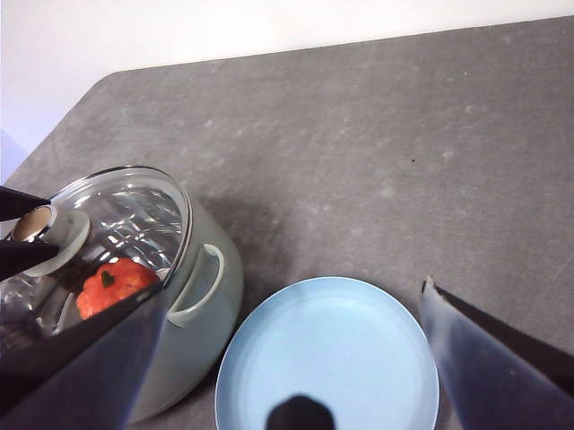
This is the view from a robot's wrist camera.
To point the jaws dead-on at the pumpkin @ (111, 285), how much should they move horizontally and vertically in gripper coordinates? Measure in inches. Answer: left: 6.8 in; down: 5.1 in
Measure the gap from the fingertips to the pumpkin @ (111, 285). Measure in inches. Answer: 12.2 in
